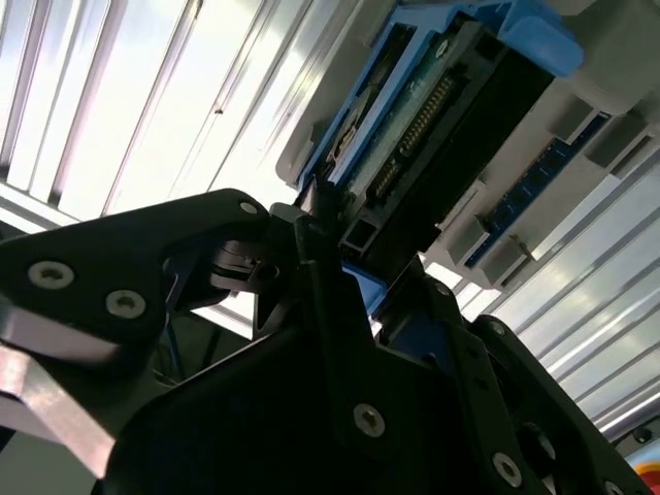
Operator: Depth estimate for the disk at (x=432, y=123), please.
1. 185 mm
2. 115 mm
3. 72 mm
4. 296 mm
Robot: 2. 115 mm
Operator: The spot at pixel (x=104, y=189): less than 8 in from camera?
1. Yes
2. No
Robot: 2. No
